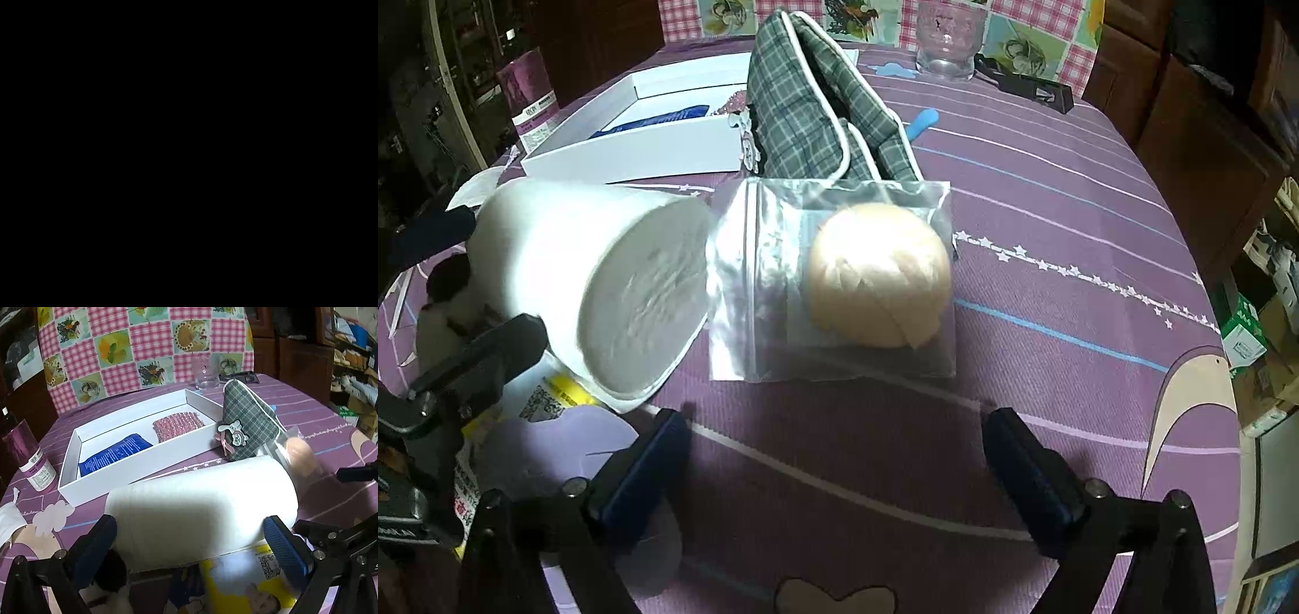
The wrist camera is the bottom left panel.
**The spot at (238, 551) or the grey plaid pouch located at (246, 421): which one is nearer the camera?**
Going with the spot at (238, 551).

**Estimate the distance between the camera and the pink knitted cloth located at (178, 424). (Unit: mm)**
Estimated at 280mm.

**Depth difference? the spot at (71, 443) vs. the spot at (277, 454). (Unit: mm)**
104mm more distance.

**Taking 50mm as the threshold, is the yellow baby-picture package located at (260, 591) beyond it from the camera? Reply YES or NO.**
YES

